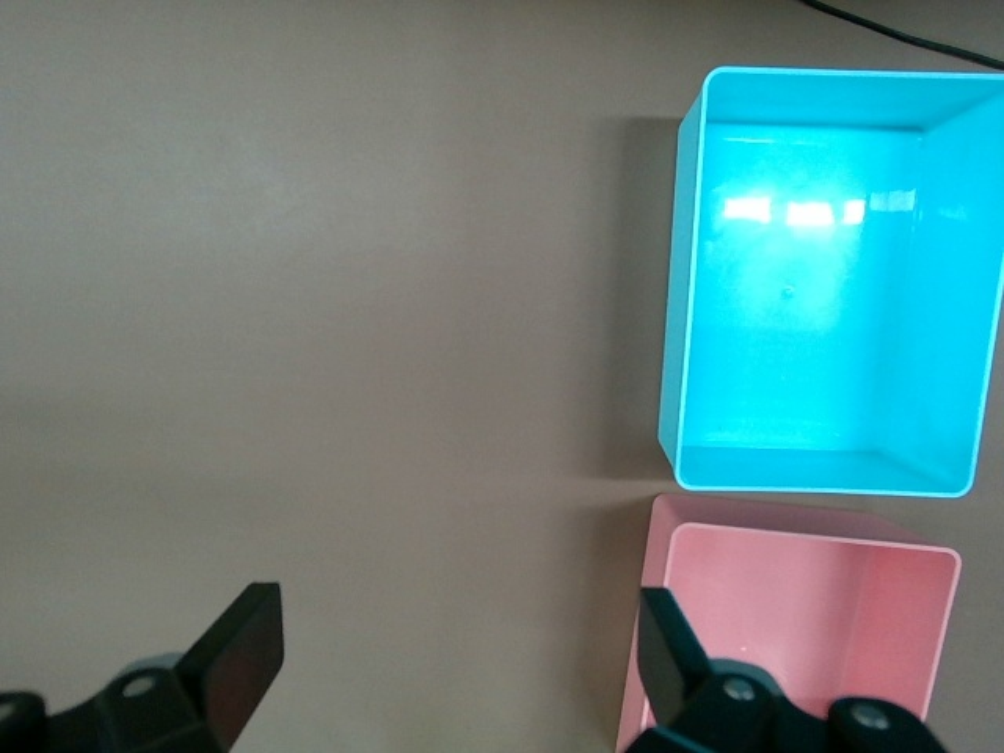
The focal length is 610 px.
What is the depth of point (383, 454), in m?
0.582
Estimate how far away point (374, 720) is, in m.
0.622
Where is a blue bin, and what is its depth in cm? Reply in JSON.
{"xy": [818, 298], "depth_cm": 55.7}
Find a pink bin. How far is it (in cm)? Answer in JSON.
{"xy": [785, 626], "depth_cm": 59.9}
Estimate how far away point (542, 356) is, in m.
0.567
